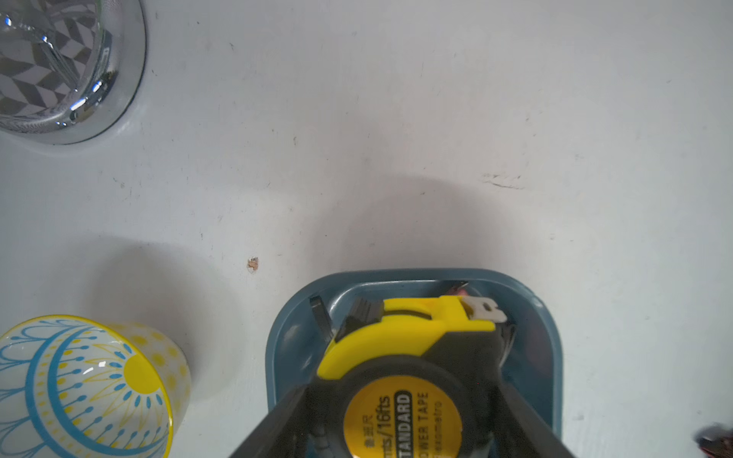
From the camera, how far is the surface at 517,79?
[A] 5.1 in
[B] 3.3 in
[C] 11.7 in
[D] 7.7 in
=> D
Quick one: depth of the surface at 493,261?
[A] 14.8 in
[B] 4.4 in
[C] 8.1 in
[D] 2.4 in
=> C
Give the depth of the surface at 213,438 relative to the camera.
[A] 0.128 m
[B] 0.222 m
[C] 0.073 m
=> B
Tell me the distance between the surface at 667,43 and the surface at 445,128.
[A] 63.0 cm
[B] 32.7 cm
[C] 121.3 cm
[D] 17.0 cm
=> D
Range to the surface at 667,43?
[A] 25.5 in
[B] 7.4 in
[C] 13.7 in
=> B
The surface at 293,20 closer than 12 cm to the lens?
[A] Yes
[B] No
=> B
